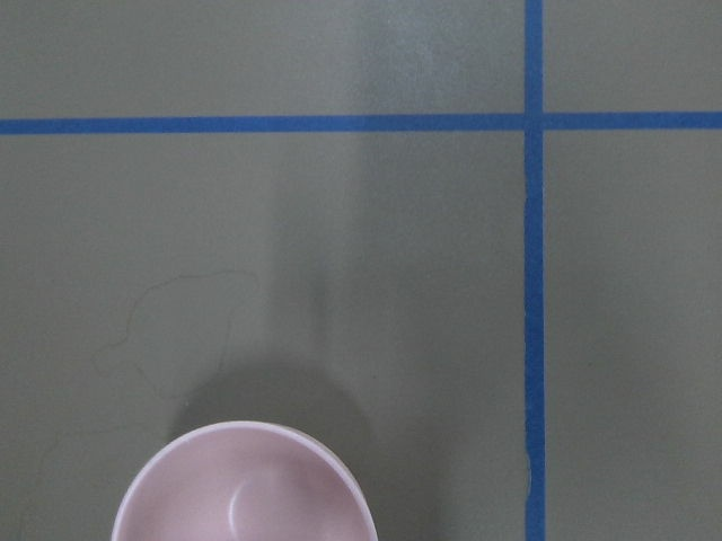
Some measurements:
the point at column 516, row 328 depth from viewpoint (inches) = 11.1
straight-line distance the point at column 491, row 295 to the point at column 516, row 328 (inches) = 0.9
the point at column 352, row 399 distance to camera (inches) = 11.3
